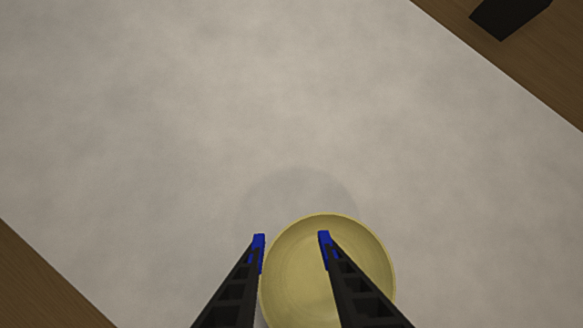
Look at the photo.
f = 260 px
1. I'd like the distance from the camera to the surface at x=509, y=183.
0.344 m
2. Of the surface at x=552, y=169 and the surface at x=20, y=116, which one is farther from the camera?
The surface at x=552, y=169
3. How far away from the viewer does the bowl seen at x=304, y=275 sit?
0.294 m
